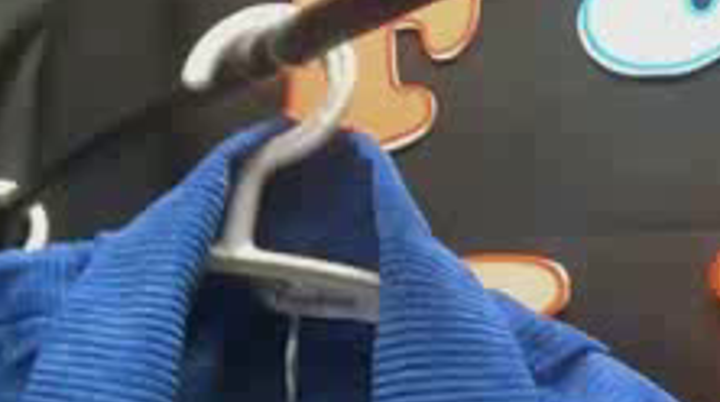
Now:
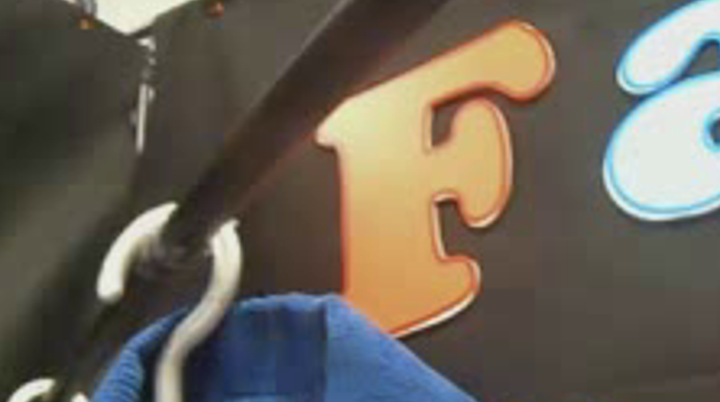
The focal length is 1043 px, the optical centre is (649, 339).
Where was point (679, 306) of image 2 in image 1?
[644, 160]
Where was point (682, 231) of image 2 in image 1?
[654, 89]
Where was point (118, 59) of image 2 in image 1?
out of view
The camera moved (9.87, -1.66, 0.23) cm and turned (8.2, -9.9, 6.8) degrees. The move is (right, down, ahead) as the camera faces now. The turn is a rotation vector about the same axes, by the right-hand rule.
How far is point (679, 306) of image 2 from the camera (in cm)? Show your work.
In image 1: (644, 160)
Lens distortion: too large to triangulate
Estimated depth ≈ 79.8 cm
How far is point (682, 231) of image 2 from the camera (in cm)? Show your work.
In image 1: (654, 89)
Lens distortion: too large to triangulate
Estimated depth ≈ 81.5 cm
